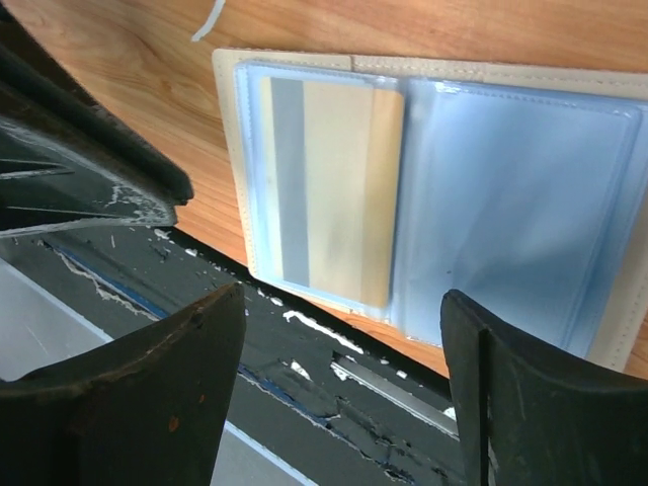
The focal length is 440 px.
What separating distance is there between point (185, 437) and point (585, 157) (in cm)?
12.8

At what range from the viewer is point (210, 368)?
0.385ft

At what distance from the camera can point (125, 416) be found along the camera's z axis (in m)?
0.076

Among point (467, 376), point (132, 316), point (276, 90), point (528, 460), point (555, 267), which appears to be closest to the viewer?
point (528, 460)

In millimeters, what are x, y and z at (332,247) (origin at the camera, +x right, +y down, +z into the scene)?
(4, 2, 174)

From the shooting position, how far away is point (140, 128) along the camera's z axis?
0.222 m

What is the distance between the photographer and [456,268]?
0.154 meters

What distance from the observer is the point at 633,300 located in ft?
0.415

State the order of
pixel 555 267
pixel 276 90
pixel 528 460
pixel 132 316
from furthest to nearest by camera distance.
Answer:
pixel 132 316 > pixel 276 90 > pixel 555 267 > pixel 528 460

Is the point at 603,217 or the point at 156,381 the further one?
the point at 603,217

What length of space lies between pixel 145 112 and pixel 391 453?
20.7cm

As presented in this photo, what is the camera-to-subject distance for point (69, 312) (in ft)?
1.172

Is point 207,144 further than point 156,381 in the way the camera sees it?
Yes

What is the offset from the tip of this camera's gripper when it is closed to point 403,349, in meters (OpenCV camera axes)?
(0.028, 0.029, 0.038)

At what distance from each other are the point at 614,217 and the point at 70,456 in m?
0.138

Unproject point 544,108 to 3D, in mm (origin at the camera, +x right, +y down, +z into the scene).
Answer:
(63, -38, 119)

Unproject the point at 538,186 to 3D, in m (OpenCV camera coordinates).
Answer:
(0.066, -0.017, 0.128)

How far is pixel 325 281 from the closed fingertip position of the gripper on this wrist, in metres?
0.035

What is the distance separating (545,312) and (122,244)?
0.243 m

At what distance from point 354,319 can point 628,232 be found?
11.3 centimetres

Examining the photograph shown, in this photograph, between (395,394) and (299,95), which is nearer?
(299,95)

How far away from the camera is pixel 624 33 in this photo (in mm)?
103

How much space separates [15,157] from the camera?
151 mm

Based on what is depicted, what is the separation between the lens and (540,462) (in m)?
0.066

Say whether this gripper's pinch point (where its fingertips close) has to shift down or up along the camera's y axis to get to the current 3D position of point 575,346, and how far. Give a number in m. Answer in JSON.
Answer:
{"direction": "down", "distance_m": 0.018}

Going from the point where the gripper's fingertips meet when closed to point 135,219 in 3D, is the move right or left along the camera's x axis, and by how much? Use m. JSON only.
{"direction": "left", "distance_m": 0.076}

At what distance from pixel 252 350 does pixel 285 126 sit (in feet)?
0.455
